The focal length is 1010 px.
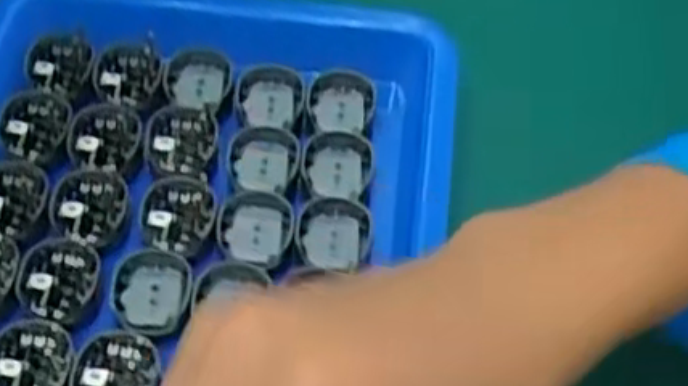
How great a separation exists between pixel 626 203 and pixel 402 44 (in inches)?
5.27

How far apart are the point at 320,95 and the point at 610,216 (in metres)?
0.14

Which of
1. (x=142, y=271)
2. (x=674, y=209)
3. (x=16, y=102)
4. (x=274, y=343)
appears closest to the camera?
(x=274, y=343)

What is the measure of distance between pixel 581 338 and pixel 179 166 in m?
0.16

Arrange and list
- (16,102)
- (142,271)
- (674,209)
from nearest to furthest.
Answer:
(674,209) → (142,271) → (16,102)

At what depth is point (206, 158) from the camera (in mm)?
353

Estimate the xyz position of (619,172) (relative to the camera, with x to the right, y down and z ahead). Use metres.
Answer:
(0.076, -0.005, 0.279)

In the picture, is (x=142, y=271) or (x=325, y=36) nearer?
(x=142, y=271)

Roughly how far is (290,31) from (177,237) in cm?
9.4

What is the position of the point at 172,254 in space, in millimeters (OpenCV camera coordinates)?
(-55, 20, 326)

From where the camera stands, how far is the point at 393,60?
0.38 metres

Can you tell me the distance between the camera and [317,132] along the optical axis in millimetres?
360

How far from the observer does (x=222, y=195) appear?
13.65 inches

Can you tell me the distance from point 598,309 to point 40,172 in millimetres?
196

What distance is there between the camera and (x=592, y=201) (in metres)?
0.27

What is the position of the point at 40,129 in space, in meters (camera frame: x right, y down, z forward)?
(-0.107, -0.022, 0.357)

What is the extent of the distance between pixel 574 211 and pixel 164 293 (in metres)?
0.13

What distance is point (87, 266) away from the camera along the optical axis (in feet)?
1.06

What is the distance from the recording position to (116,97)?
36.7cm

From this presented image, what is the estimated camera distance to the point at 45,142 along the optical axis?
35.4 centimetres

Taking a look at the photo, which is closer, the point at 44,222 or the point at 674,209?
the point at 674,209

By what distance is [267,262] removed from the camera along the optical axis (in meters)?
0.33
